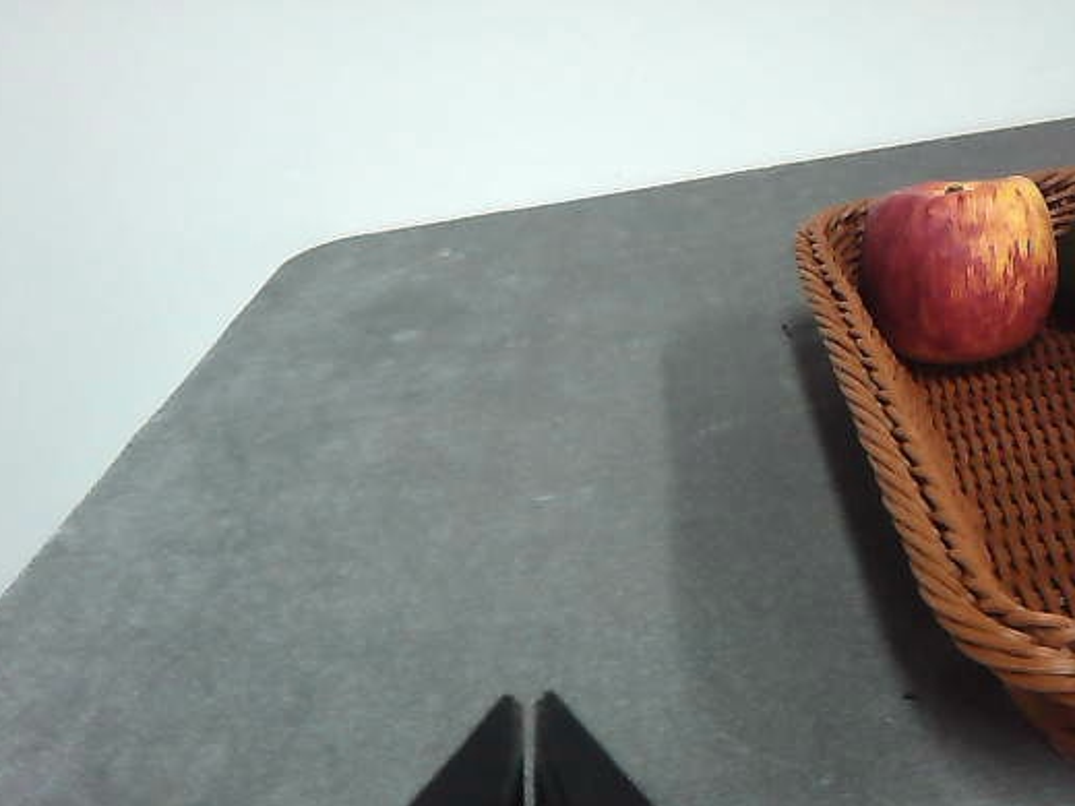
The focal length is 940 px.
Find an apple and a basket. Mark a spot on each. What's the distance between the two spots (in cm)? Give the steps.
Apple: at (958, 267), depth ~ 34.2 cm
Basket: at (999, 459), depth ~ 32.5 cm
Difference in the image plane ~ 7.1 cm
Depth difference = 34.2 - 32.5 = 1.7 cm
Straight-line distance = sqrt(difference in the image plane**2 + depth difference**2) = sqrt(7.1**2 + 1.7**2) = 7.3 cm
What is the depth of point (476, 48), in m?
0.659
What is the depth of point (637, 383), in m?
0.446
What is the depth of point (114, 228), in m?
0.751
